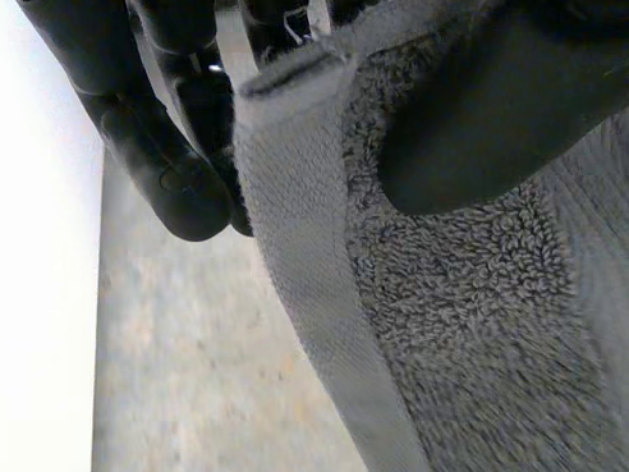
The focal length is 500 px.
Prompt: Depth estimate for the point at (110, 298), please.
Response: Roughly 638 mm

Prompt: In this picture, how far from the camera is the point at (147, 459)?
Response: Roughly 566 mm

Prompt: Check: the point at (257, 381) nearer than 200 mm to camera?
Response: No

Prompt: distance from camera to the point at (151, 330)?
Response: Roughly 614 mm

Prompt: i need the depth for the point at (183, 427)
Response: Roughly 565 mm

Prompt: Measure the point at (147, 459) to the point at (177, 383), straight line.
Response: Roughly 88 mm

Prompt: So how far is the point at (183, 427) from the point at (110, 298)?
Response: Roughly 189 mm

